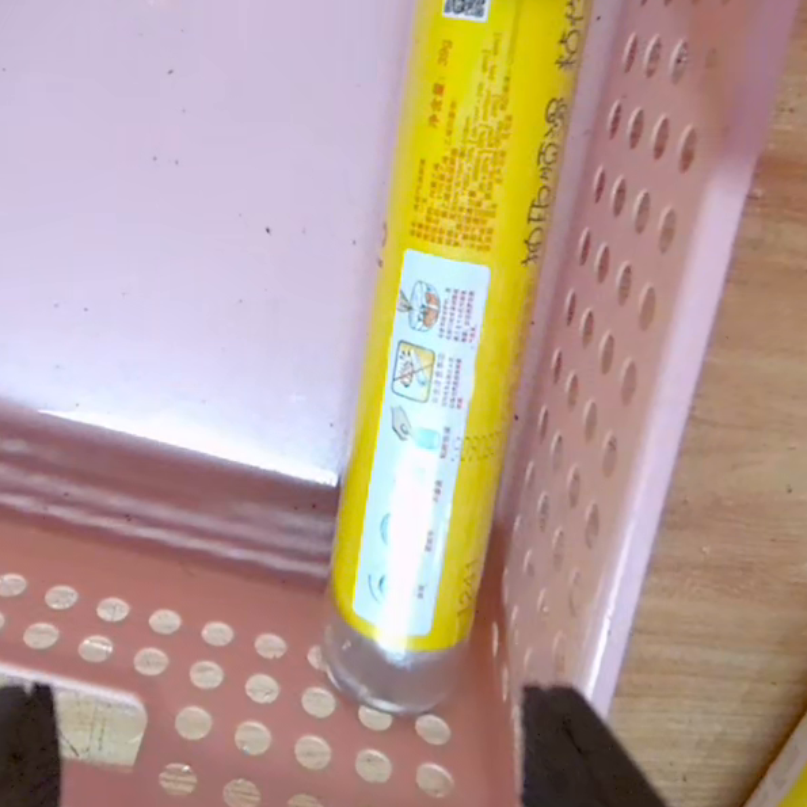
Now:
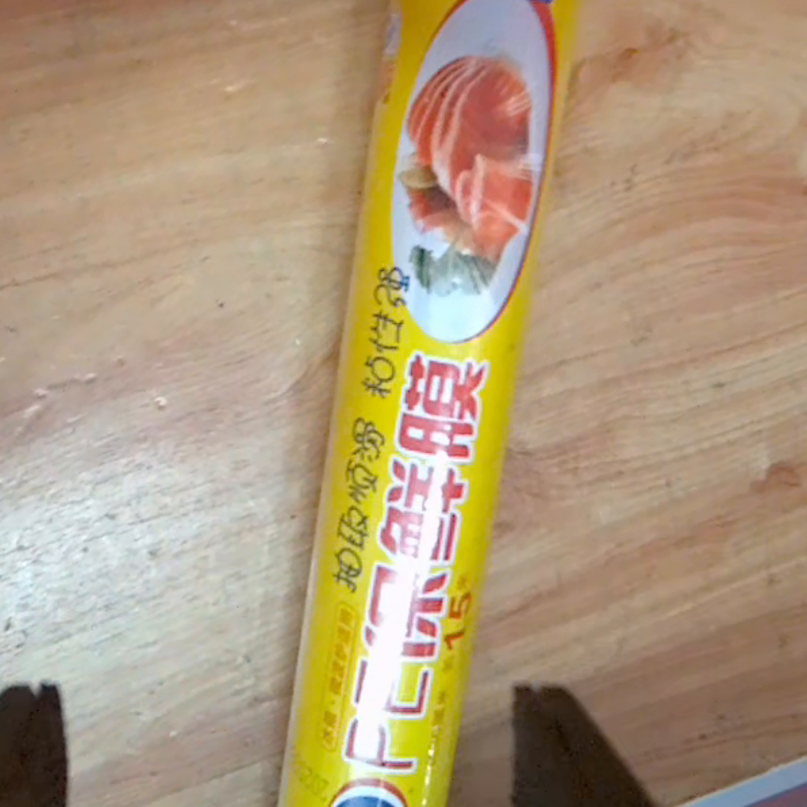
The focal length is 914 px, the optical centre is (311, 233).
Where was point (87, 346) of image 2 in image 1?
hidden
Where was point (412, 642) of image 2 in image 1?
out of view
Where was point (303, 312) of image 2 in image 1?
out of view
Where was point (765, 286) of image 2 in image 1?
out of view
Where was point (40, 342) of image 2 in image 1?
hidden
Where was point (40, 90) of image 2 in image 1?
hidden
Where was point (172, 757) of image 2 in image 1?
out of view
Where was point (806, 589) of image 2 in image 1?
out of view
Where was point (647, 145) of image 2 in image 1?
out of view
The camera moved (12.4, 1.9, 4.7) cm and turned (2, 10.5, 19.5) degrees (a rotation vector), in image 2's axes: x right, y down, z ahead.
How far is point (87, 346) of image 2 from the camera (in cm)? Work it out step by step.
Same point in image 1: hidden, so can't triangulate
Depth by eye: about 22.3 cm
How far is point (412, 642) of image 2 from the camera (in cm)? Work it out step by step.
Same point in image 1: out of view, so can't triangulate
Depth by eye: about 20.3 cm
